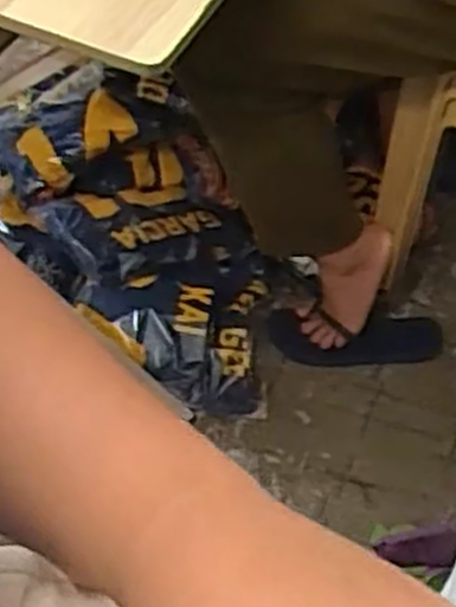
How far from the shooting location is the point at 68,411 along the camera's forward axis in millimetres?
290

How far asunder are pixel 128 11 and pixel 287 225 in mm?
506

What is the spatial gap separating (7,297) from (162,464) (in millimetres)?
107

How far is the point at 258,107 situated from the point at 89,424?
0.75 metres

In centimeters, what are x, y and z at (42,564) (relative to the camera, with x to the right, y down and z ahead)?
(-9.9, 14.0, 49.0)

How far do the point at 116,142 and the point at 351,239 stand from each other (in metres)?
0.40

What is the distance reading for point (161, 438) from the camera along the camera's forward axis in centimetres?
27.5

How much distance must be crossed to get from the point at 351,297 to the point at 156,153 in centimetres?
38.8

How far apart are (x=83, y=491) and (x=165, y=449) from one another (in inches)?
1.03

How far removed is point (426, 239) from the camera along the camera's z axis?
1387 millimetres

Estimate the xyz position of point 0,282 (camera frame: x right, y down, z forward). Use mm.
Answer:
(-84, -8, 340)

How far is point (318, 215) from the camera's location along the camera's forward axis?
115.8 centimetres

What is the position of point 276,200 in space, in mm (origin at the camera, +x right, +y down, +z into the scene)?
(62, -130, 1131)

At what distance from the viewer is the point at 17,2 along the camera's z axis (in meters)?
0.70

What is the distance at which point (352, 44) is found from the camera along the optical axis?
2.956 feet

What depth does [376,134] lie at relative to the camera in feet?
4.89

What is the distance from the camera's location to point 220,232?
1301 millimetres

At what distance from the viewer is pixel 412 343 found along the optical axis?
1.28m
